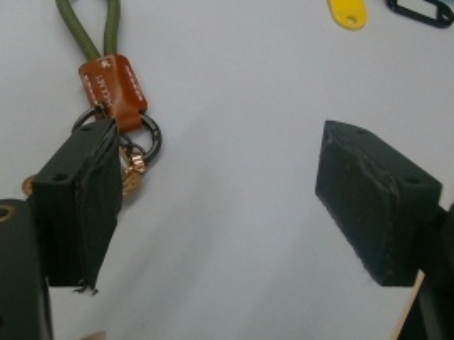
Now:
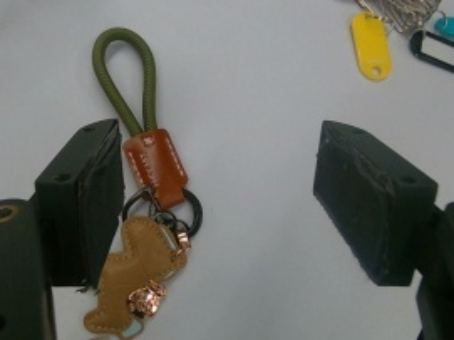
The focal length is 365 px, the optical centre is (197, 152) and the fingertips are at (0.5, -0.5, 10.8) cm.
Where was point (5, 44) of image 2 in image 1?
out of view
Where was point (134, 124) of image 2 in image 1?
[94, 52]
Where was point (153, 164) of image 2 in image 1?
[110, 87]
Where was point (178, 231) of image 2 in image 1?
[133, 154]
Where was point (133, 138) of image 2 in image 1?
[90, 62]
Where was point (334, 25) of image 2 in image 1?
out of view
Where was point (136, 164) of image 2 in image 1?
[91, 86]
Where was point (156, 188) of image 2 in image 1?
[112, 109]
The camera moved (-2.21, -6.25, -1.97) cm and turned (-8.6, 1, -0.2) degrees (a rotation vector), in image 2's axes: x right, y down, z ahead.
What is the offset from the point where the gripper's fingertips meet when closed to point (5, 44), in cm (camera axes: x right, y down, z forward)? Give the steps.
Match in image 1: out of view, so can't triangulate
Depth ≈ 20.1 cm
Right of the camera = (x - centre x) * depth / focal length = (5 - 197) * 20.1 / 365 = -10.6 cm
Down from the camera = (y - centre y) * depth / focal length = (44 - 152) * 20.1 / 365 = -5.9 cm
From the fingertips = (right, down, depth) - fingertips = (-10.6, -5.9, 20.1) - (0.5, -0.5, 10.8) = (-11.1, -5.4, 9.3) cm
Between the fingers? no
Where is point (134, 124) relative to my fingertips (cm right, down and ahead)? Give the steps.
Match in image 1: (94, 52)
Lens distortion: small
Corrected for the turn = (94, 52) rotated by (8.6, -1, 0.2) degrees = (82, -11)
Shift in y = -11 - 124 = -135 px
Pixels from centre = -11 - 152 = -163 px
Depth = (focal length * move down - pixels from centre * move ahead) / shift = (365 * (-6.25) - (-163) * (-1.97)) / (-135) = (-2281.25 - 321.11) / (-135) = -2602.36 / (-135) = 19.3 cm
Right of the camera = (x - centre x) * depth / focal length = (134 - 197) * 19.3 / 365 = -3.3 cm
Down from the camera = (y - centre y) * depth / focal length = (124 - 152) * 19.3 / 365 = -1.5 cm
From the fingertips = (right, down, depth) - fingertips = (-3.3, -1.5, 19.3) - (0.5, -0.5, 10.8) = (-3.8, -1.0, 8.5) cm
Between the fingers? no
